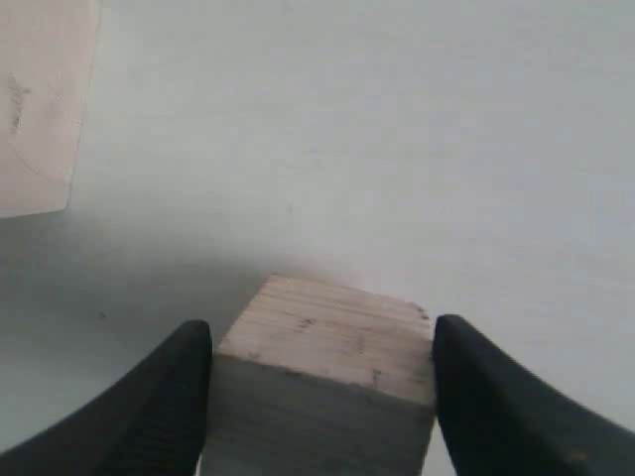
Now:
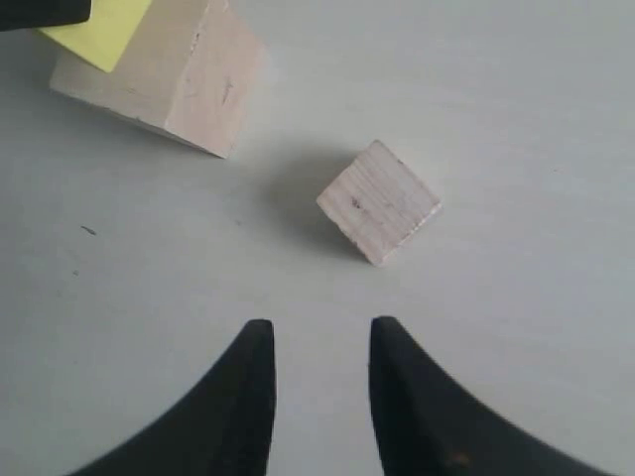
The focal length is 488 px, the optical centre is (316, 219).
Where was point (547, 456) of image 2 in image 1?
on the gripper
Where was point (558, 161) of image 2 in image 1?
out of view
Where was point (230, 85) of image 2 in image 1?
[24, 91]
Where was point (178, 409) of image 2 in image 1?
on the gripper
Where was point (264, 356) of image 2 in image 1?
on the gripper
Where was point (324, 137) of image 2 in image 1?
[225, 164]
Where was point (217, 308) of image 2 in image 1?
hidden
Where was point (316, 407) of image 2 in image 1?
out of view
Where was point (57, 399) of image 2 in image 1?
out of view
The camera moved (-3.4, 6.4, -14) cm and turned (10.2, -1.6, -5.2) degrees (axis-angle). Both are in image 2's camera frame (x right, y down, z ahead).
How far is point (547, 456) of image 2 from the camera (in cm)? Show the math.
Same point in image 1: it moves with the camera, so can't triangulate
Estimated depth: about 6.4 cm
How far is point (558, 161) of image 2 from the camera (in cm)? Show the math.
Same point in image 1: out of view, so can't triangulate
Estimated depth: about 28.9 cm
